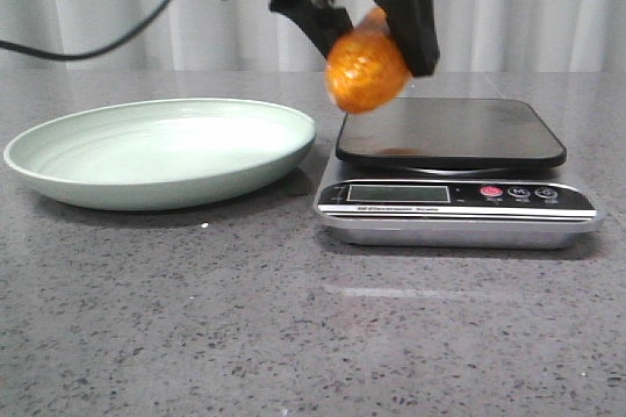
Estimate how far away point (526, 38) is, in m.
0.803
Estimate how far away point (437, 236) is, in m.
0.287
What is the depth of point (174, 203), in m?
0.313
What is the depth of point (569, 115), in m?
0.781
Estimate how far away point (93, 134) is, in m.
0.441
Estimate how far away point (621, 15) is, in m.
0.805
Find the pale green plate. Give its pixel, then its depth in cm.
(117, 153), 44.2 cm
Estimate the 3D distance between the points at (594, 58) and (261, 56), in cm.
45.8
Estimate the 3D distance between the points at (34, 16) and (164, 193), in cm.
67.4
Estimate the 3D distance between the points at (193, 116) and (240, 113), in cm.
4.1
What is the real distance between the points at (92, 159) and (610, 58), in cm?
70.5
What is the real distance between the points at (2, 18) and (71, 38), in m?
0.104
